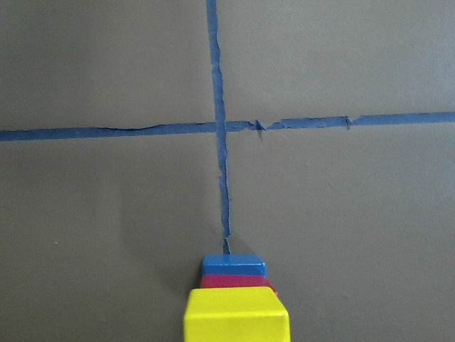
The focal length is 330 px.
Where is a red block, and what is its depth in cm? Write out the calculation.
Position in the image: (210, 281)
Edge pixels: (202, 278), (272, 285)
Size in the image = √((272 - 202)² + (285 - 278)²) = 70 px
True size ≈ 5.1 cm
Distance = focal length · true size / size in the image = 330 · 5.1 / 70 = 24.0 cm
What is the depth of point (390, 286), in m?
0.312
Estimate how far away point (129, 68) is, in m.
0.318
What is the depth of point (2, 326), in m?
0.289
